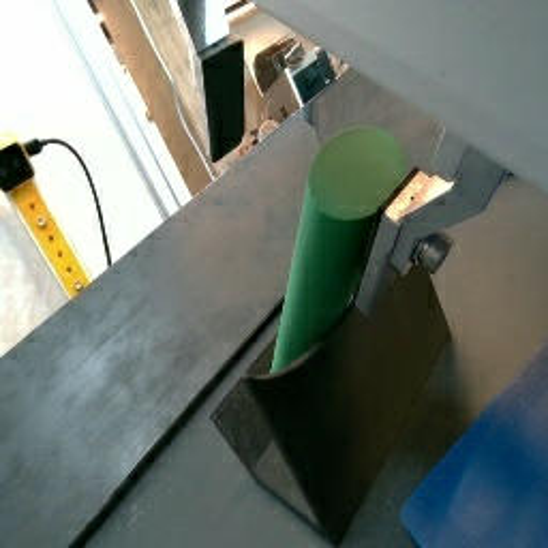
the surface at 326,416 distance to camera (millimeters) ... 153
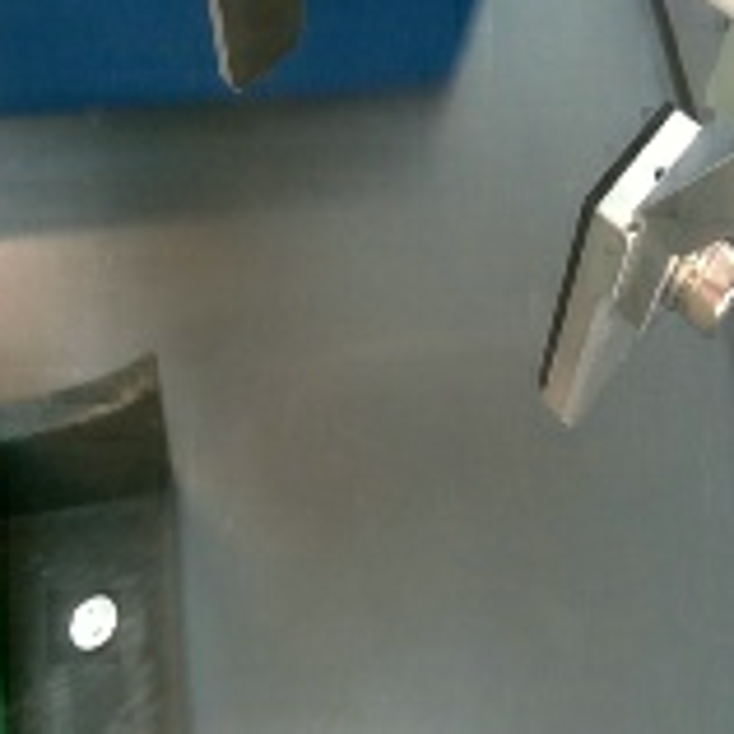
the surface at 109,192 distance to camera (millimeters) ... 239
